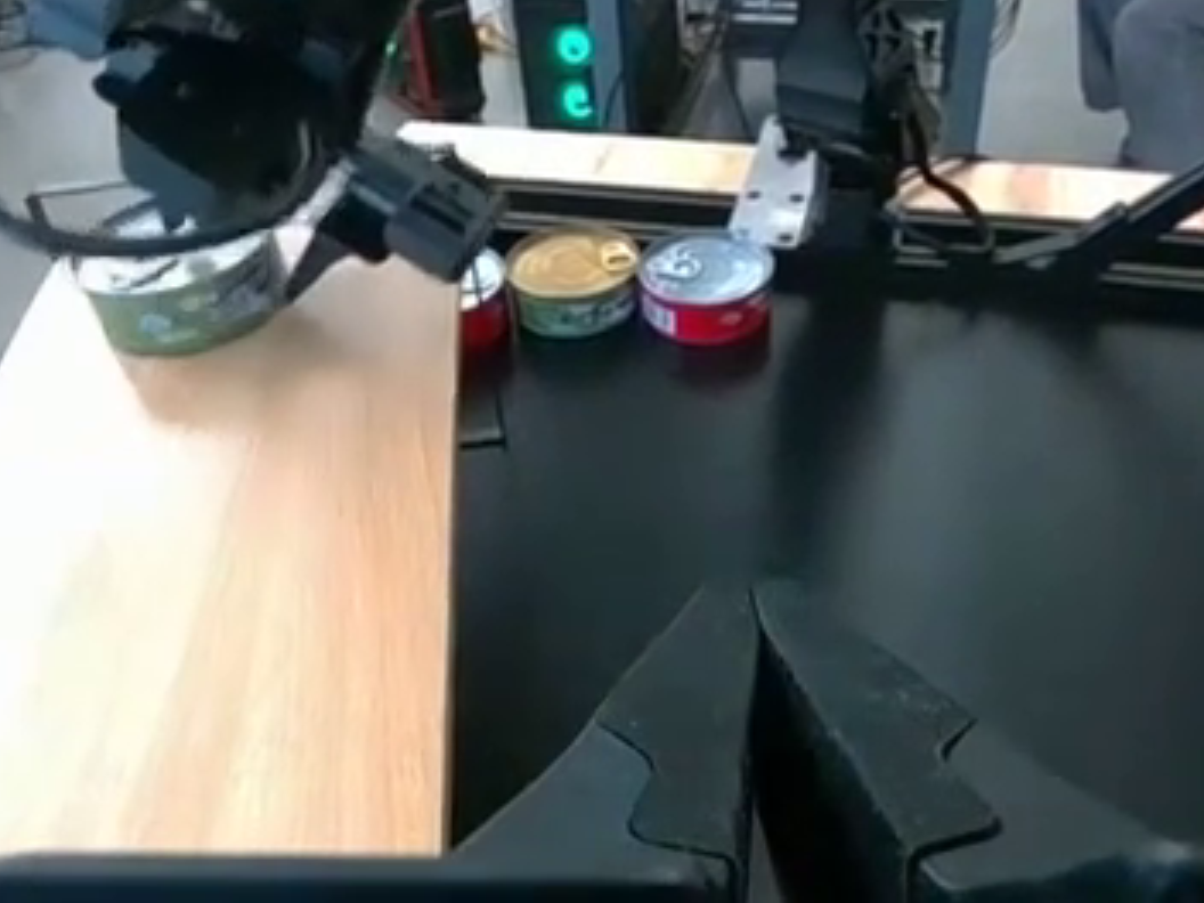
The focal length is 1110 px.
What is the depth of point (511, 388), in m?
0.685
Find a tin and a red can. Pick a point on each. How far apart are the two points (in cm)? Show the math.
Tin: at (569, 268), depth: about 72.8 cm
Red can: at (487, 326), depth: about 70.9 cm
Offset across the image: about 6.5 cm
Depth offset = 72.8 - 70.9 = 1.9 cm
Straight-line distance = sqrt(offset across the image^2 + depth offset^2) = sqrt(6.5^2 + 1.9^2) = 6.8 cm
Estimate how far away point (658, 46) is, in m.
2.222
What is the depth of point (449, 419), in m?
0.432
